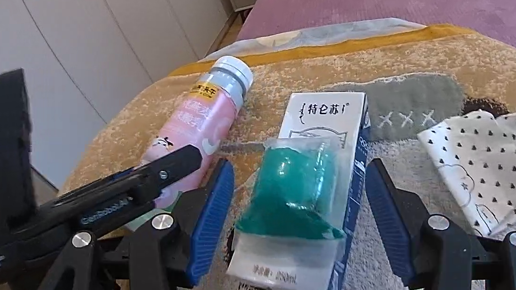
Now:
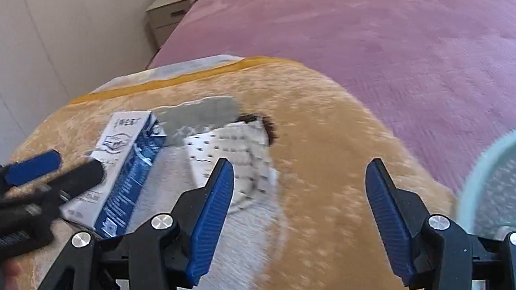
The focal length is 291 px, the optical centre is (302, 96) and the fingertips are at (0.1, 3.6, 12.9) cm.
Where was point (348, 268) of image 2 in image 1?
out of view
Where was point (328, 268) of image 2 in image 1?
out of view
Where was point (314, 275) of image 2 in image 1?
out of view
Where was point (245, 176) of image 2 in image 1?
out of view
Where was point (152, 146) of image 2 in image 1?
[362, 143]
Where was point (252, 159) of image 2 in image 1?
out of view
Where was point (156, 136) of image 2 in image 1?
[365, 128]
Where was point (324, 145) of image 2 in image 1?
out of view
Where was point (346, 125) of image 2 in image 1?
out of view
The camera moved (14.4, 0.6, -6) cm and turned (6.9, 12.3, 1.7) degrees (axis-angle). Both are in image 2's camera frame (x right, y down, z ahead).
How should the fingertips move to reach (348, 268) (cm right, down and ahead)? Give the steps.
Match in image 1: out of view, so can't triangulate
Depth by eye: about 15.6 cm
Right of the camera: about 2.9 cm
Down from the camera: about 10.7 cm
From the fingertips = (right, down, depth) - fingertips = (2.9, 10.7, 15.6) - (0.1, 3.6, 12.9) = (2.8, 7.1, 2.7) cm
Between the fingers? no
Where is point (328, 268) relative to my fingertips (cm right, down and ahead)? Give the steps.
Match in image 1: out of view, so can't triangulate
Depth by eye: about 15.8 cm
Right of the camera: about 1.6 cm
Down from the camera: about 10.7 cm
From the fingertips = (right, down, depth) - fingertips = (1.6, 10.7, 15.8) - (0.1, 3.6, 12.9) = (1.5, 7.1, 2.9) cm
Between the fingers? no
